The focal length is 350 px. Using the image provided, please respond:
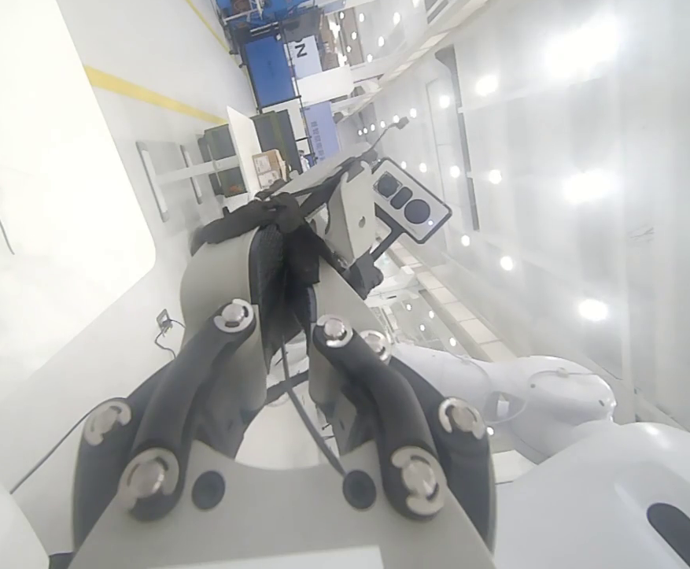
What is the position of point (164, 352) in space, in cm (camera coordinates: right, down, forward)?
(-94.7, 34.0, 174.6)

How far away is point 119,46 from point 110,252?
2.202 meters

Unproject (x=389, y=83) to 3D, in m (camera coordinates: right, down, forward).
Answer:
(0.772, -3.752, 6.230)

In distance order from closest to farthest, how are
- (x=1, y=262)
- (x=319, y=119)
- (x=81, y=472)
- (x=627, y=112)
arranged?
(x=81, y=472), (x=1, y=262), (x=627, y=112), (x=319, y=119)

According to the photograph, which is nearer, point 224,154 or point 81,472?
point 81,472

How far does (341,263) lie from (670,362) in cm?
491.5

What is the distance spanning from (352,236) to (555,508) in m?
0.329

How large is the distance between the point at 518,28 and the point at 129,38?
443.9 cm

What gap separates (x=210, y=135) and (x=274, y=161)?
0.971 metres

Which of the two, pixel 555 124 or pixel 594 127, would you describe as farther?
pixel 555 124

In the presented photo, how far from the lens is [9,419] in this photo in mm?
904

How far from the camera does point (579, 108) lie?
3934 mm

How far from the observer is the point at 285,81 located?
18.254 feet

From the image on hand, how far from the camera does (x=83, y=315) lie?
40.6 cm

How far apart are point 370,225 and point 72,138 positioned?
0.516 metres

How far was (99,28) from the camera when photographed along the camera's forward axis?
1.614m

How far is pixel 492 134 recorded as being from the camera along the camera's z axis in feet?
16.742

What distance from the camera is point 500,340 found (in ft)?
19.802

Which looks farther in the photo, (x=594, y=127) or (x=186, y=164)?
(x=594, y=127)

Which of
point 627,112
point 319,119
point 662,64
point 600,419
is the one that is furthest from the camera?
point 319,119

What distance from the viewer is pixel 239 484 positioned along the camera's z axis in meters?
0.066

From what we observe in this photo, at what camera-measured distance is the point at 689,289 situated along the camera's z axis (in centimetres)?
362.6

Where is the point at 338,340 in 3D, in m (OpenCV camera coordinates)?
(-0.003, 0.014, 0.094)
